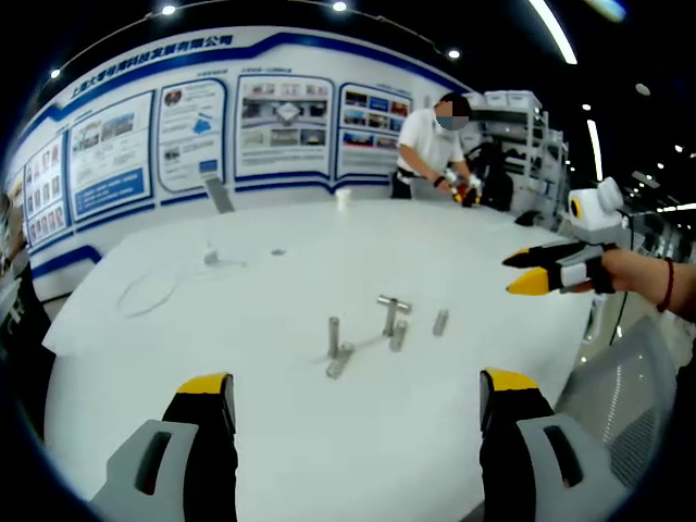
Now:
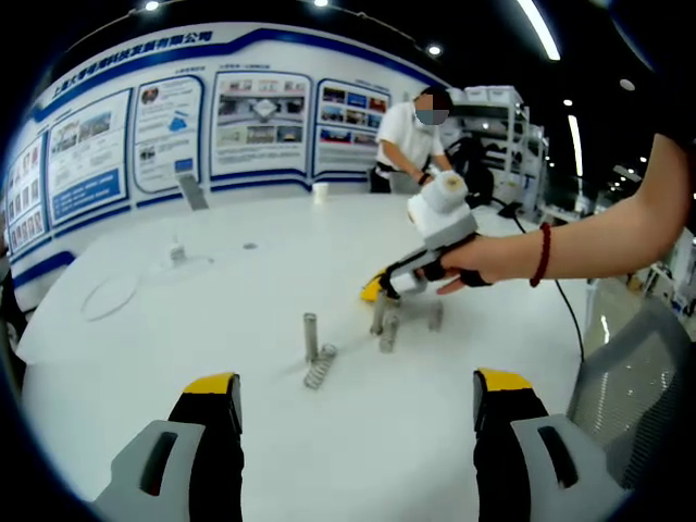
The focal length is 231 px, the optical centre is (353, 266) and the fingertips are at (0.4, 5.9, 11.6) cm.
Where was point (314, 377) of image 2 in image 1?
[335, 370]
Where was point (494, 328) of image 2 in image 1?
[497, 333]
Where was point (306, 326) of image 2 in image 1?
[330, 328]
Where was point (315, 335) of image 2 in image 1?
[337, 335]
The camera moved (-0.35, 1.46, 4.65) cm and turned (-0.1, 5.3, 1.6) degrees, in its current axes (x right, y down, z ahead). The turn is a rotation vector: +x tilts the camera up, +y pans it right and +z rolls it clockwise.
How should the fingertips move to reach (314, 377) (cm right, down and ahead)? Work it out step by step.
In image 1: (335, 370)
Lens distortion: small
Corrected for the turn = (335, 370) rotated by (0.1, -5.3, -1.6) degrees = (316, 371)
Shift in y = 371 − 377 = -6 px, too small to triangulate
Depth ≈ 19.8 cm
Right of the camera ≈ -3.7 cm
Down from the camera ≈ 10.5 cm
From the fingertips = (right, down, depth) − fingertips = (-3.7, 10.5, 19.8) − (0.4, 5.9, 11.6) = (-4.1, 4.6, 8.2) cm
Between the fingers? no
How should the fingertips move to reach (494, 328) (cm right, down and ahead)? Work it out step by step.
In image 1: (497, 333)
Lens distortion: too large to triangulate
Depth ≈ 27.4 cm
Right of the camera ≈ 19.9 cm
Down from the camera ≈ 8.9 cm
From the fingertips = (right, down, depth) − fingertips = (19.9, 8.9, 27.4) − (0.4, 5.9, 11.6) = (19.5, 3.0, 15.8) cm
Between the fingers? no
